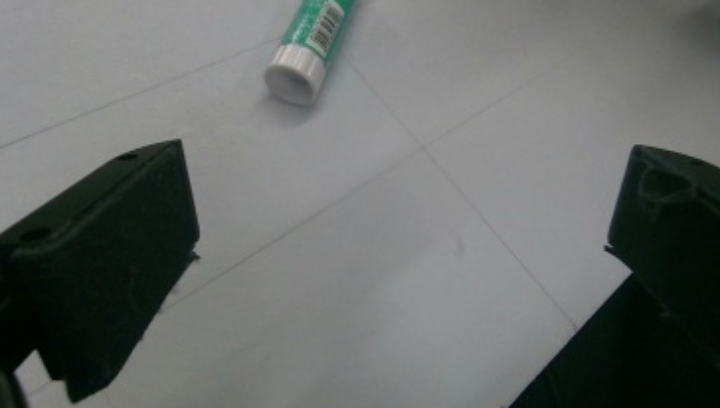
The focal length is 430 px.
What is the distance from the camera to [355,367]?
163 millimetres

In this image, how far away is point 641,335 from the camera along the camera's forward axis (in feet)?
0.620

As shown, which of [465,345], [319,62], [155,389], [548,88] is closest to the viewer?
[155,389]

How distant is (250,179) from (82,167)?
6.6 centimetres

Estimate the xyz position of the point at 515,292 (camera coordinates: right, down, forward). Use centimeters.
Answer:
(6.8, 3.9, 18.7)

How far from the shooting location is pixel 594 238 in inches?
8.12

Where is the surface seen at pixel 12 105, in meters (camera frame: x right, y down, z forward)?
(-0.145, -0.041, 0.183)

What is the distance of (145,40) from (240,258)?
0.394 ft

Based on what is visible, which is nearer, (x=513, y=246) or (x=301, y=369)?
(x=301, y=369)

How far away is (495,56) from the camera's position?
0.803ft

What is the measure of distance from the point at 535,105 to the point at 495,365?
141 mm

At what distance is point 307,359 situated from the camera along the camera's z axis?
0.530ft

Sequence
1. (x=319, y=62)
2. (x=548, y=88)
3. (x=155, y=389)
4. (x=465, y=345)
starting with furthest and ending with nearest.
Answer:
(x=548, y=88)
(x=319, y=62)
(x=465, y=345)
(x=155, y=389)

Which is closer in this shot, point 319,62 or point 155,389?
point 155,389

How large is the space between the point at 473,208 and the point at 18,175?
0.624ft

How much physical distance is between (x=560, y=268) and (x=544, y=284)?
1.3cm

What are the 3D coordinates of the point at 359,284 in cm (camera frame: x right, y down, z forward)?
(0.0, 3.3, 17.7)

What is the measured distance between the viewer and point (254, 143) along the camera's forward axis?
195 millimetres

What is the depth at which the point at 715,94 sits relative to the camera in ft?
0.875

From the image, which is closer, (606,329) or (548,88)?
(606,329)

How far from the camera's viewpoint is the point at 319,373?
16.0 centimetres

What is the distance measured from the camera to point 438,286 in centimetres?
18.2

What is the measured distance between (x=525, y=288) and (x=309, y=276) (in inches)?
3.75
